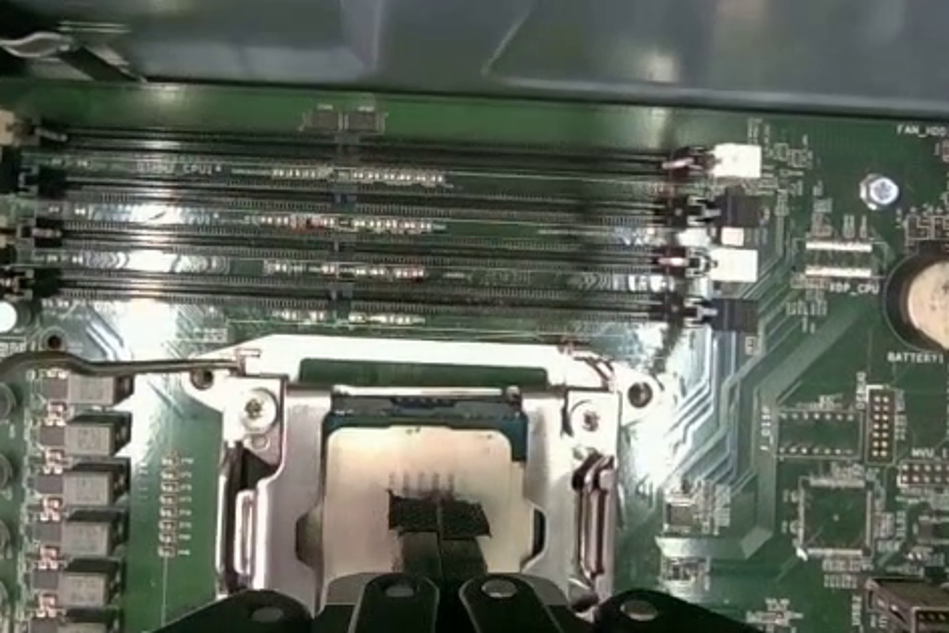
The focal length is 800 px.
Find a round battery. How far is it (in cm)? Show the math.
Location: (941, 299)
Edge pixels: (937, 349), (944, 246)
Apparent span = sqrt((944 - 937)^2 + (349 - 246)^2) = 103 px
True span: about 2.2 cm
Distance from the camera = focal length * true span / apparent span = 800 * 2.2 / 103 = 17.1 cm
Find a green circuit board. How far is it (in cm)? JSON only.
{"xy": [790, 398], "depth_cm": 17.7}
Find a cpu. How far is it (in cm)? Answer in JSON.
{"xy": [369, 470], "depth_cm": 16.5}
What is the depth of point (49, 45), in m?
0.154
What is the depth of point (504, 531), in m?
0.166
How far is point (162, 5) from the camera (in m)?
0.136
